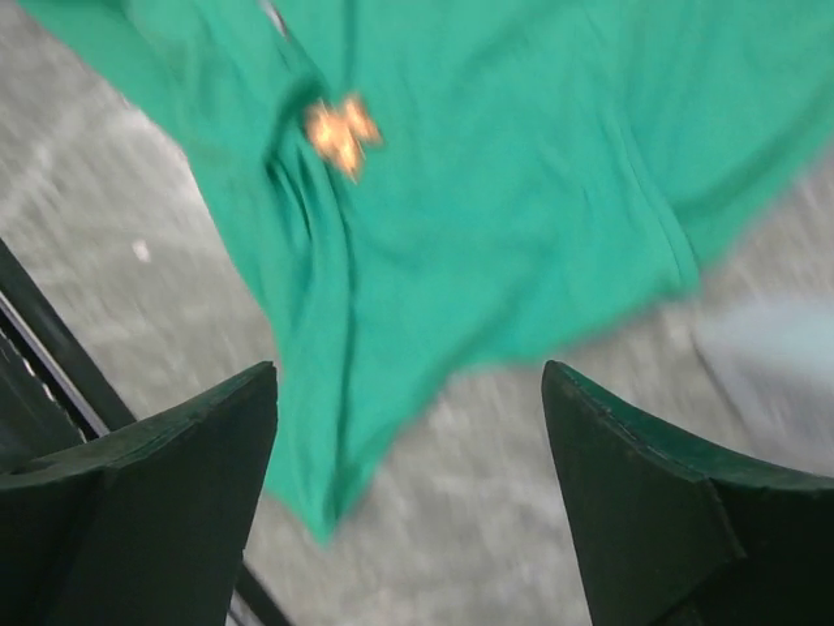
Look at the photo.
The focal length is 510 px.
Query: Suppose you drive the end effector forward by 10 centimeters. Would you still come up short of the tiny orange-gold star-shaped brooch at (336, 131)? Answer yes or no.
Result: yes
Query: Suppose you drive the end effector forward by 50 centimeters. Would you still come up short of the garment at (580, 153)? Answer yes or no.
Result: no
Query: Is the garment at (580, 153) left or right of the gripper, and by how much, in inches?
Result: 3.8 inches right.
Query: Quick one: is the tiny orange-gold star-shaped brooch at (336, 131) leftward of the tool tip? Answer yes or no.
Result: yes
